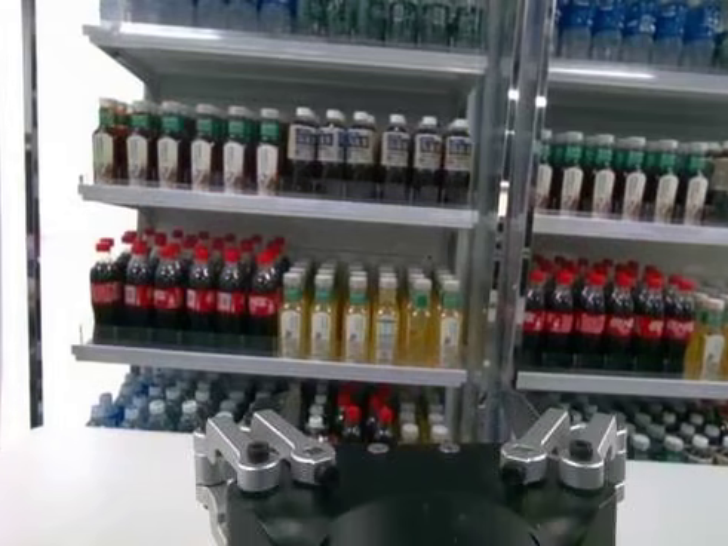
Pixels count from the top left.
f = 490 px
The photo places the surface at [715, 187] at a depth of 1126 millimeters.
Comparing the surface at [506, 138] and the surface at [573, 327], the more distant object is the surface at [573, 327].
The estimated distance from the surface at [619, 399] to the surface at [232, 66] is 1375 millimeters.
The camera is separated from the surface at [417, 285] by 1124 millimeters.
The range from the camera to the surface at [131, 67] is 1289 millimeters.
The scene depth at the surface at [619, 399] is 1355 millimeters.
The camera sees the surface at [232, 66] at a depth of 1217 millimeters.
